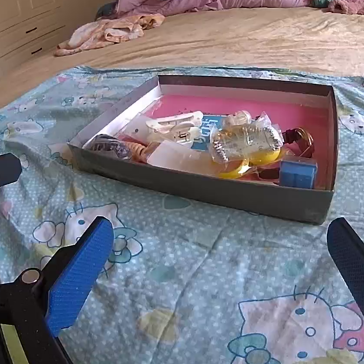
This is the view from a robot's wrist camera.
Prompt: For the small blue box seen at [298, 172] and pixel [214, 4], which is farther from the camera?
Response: pixel [214, 4]

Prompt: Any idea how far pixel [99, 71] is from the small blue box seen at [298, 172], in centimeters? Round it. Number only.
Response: 62

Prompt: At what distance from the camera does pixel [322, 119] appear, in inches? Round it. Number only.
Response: 13

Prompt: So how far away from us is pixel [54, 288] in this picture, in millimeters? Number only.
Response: 73

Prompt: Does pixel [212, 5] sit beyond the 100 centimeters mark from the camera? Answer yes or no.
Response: Yes

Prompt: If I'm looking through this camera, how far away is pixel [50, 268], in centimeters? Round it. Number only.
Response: 8

